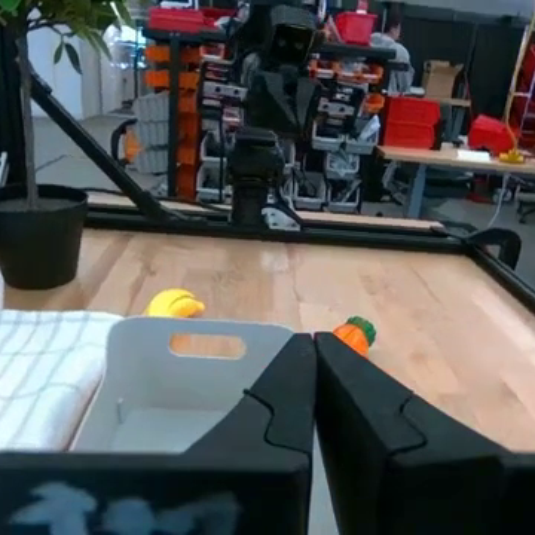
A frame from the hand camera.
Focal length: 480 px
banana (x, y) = x=176, y=303
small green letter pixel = no small green letter in view
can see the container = yep
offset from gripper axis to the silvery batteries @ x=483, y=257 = no silvery batteries in view
